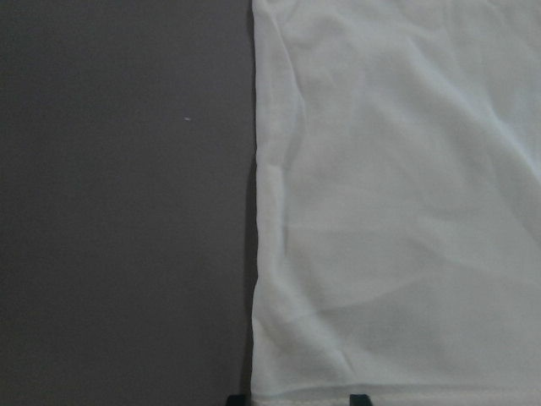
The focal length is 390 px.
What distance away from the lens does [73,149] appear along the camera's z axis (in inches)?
6.22

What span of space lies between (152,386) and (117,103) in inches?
4.51

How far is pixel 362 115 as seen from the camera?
176mm

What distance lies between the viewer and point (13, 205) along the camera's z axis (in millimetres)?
153

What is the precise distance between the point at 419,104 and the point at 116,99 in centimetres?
13.3

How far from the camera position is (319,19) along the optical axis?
17.7cm

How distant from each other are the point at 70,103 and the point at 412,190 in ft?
0.490

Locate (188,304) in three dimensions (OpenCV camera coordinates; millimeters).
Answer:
(-34, 40, 159)

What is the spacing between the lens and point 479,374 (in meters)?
0.172

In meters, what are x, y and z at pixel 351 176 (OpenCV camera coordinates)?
(0.035, -0.013, 0.173)

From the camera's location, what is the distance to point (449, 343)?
17.2 centimetres

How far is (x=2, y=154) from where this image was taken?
154mm

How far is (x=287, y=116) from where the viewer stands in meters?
0.171

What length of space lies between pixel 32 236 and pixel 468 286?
18.5cm

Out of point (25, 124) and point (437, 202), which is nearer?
point (25, 124)

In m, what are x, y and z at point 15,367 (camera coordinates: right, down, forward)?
(-0.097, 0.062, 0.148)

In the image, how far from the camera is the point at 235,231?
0.164 m

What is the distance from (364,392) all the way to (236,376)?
53 mm

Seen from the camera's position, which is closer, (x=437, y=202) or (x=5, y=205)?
(x=5, y=205)

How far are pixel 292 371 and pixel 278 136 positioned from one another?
98 mm
